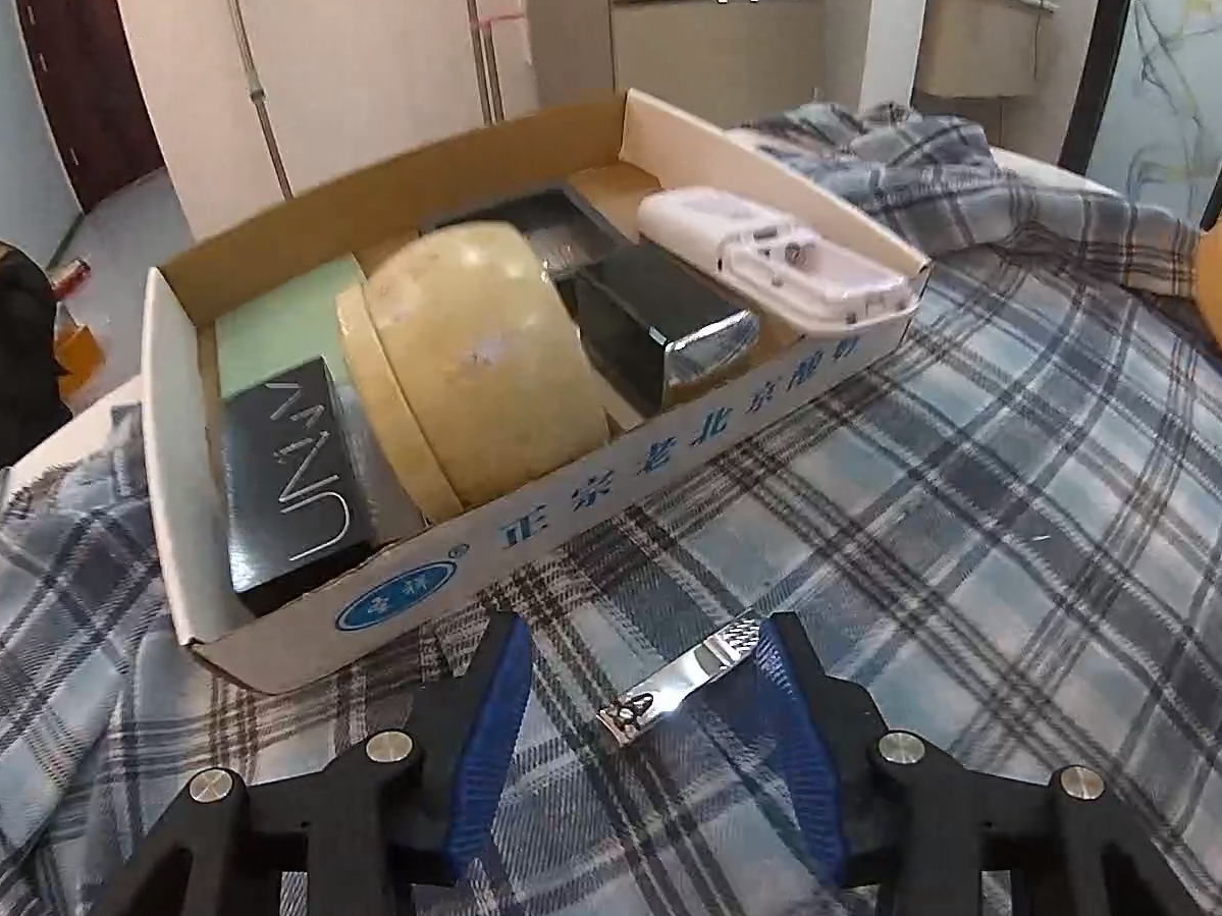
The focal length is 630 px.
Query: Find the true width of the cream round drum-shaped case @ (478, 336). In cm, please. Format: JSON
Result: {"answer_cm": 3.8}
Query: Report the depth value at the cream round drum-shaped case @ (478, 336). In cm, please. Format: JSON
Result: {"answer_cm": 12.0}
